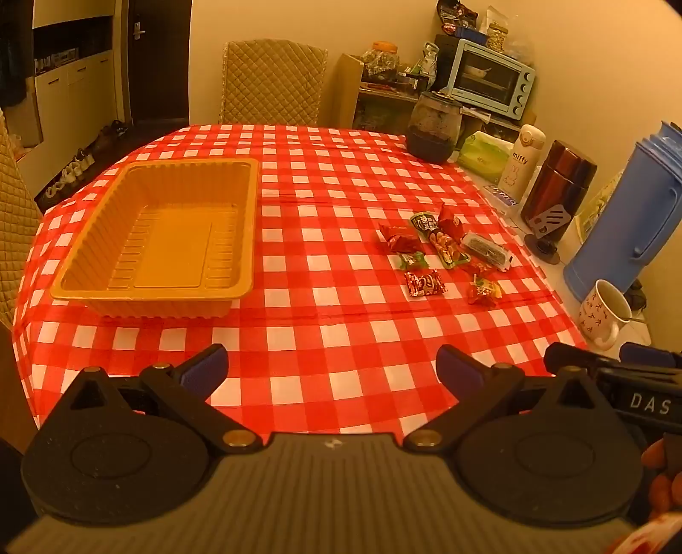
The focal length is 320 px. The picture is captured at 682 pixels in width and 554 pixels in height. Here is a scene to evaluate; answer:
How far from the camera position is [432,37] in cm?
122.8

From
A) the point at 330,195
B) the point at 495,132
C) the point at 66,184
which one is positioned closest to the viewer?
the point at 330,195

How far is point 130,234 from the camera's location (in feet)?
1.258

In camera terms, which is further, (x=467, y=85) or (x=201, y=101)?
(x=201, y=101)

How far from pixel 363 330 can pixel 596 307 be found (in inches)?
14.03

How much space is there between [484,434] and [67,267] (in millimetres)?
365

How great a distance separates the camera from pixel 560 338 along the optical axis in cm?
36.3

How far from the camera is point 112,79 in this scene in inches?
82.28

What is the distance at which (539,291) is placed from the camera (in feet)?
1.404

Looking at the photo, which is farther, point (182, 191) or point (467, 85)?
point (467, 85)

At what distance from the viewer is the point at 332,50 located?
1249 mm

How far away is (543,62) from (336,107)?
3.519 ft

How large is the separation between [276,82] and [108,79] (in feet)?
7.524

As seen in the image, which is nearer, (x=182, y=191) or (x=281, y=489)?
(x=281, y=489)

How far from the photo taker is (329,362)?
0.301 m

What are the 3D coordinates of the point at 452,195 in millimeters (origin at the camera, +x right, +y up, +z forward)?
(245, 150, 603)

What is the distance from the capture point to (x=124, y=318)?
29.0 centimetres

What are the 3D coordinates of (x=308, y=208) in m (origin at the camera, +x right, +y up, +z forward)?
(-0.036, 0.094, 0.487)

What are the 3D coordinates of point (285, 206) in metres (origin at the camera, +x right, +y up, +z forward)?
(-0.071, 0.096, 0.481)

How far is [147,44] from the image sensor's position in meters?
2.117

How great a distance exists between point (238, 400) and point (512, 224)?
595mm

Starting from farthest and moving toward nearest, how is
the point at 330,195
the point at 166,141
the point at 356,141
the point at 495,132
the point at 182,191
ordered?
the point at 495,132 → the point at 356,141 → the point at 166,141 → the point at 330,195 → the point at 182,191

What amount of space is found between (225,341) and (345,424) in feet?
0.462
